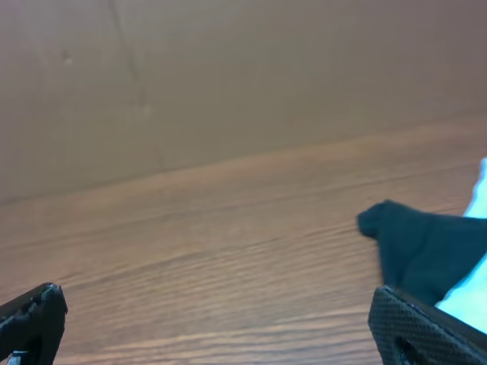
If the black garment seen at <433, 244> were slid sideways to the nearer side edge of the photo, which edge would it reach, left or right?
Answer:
right
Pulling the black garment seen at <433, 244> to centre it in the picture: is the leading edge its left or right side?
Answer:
left
